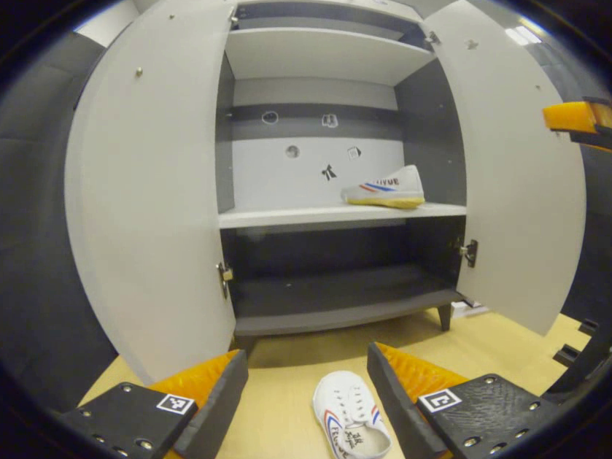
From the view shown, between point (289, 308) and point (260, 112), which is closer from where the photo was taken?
point (289, 308)

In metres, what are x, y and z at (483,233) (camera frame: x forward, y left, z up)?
(0.377, -0.361, -0.006)

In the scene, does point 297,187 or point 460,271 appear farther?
point 297,187

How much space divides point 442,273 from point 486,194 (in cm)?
24.9

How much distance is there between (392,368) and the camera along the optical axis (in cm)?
10.1

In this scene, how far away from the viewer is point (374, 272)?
59.5 centimetres

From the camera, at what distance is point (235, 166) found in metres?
0.64

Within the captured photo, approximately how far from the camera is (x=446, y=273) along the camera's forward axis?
48.7 cm

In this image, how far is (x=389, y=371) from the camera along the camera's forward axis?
0.329 feet

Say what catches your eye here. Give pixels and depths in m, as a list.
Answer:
- shoe cabinet (343, 215): 0.376 m
- dark bottom shelf (335, 303): 0.436 m

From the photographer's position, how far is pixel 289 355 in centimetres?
43.0

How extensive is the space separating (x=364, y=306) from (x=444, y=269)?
0.808 ft

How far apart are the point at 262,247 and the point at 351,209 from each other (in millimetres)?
330

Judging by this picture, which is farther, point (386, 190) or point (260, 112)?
point (260, 112)

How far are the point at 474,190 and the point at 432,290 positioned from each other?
265 millimetres

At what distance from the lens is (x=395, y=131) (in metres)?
0.67

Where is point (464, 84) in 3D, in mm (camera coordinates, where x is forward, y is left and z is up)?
(325, -348, 366)

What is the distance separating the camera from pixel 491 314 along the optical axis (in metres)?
0.48
